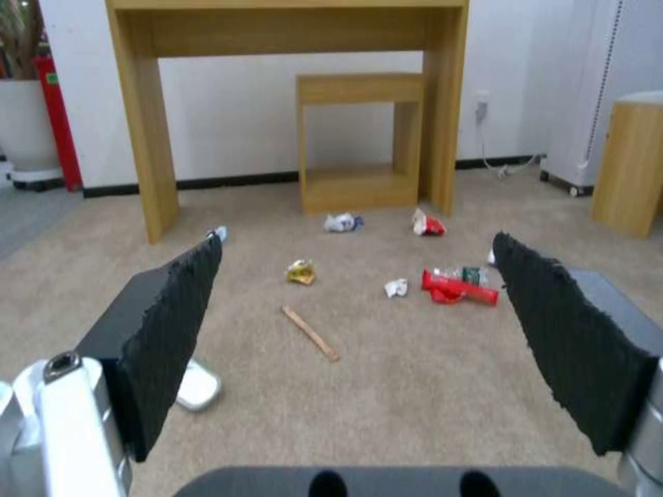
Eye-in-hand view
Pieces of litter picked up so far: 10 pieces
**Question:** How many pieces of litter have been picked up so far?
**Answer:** 10 pieces

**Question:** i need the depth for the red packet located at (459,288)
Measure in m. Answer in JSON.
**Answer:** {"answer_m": 1.0}

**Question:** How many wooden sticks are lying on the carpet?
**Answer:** There is one wooden stick on the carpet.

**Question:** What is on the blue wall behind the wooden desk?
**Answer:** The wall behind the desk is white, not blue.

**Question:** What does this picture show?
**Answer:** A carpeted room with wooden furniture against a white wall and scattered litter on the floor, seen between two dark gripper fingers.

